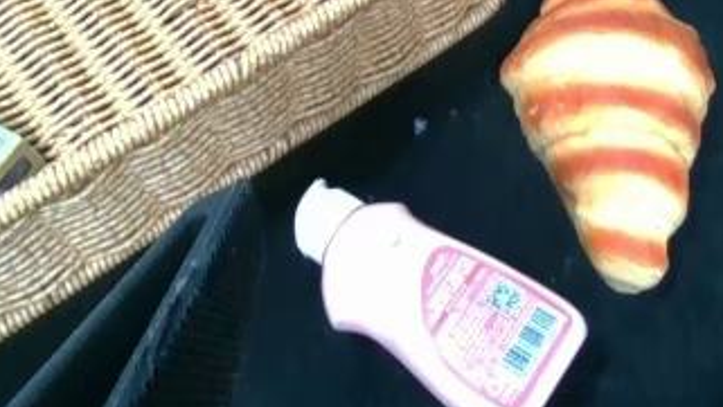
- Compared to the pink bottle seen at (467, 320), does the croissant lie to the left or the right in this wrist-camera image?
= right
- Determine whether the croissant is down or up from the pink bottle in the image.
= up
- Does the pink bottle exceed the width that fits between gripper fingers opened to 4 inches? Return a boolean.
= false
